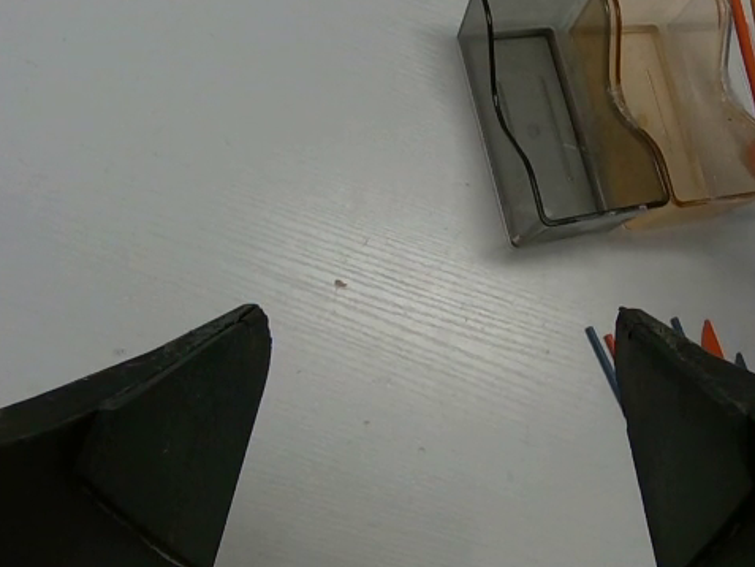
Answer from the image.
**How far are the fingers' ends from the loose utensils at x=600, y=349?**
About 259 mm from the loose utensils at x=600, y=349.

